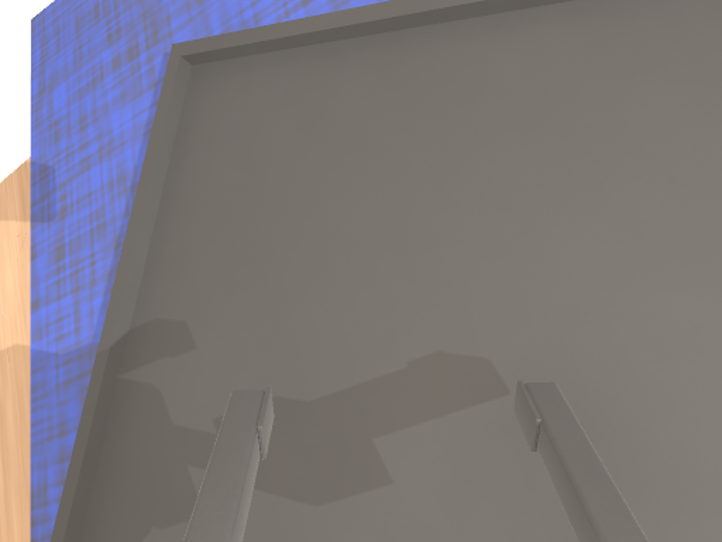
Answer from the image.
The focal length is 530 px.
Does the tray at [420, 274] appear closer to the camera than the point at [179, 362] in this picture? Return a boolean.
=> true
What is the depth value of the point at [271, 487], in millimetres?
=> approximately 185 mm
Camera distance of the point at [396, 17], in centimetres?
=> approximately 19.9 cm
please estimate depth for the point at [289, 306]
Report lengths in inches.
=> approximately 7.8 in
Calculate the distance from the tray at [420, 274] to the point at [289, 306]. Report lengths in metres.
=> approximately 0.053 m
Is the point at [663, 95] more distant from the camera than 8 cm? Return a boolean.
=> true
